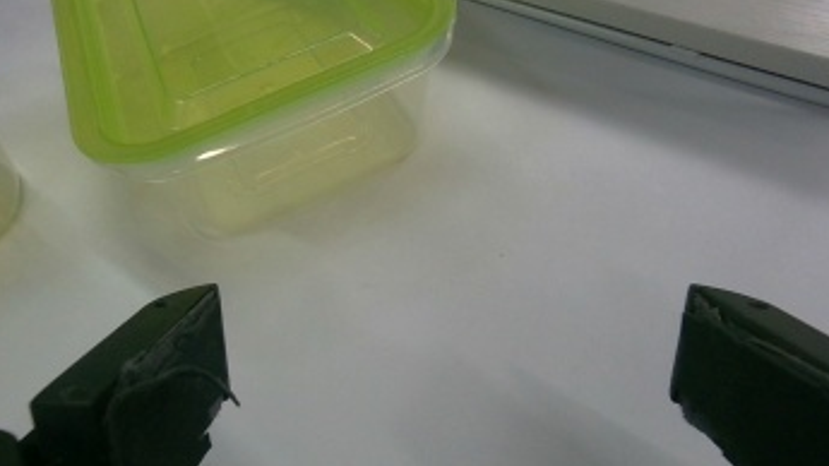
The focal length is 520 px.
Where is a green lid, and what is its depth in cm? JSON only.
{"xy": [186, 63], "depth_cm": 23.1}
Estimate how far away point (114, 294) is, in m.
0.17
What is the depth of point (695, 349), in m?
0.08
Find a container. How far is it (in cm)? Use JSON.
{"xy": [200, 104], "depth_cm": 21.5}
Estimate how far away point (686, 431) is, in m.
0.12
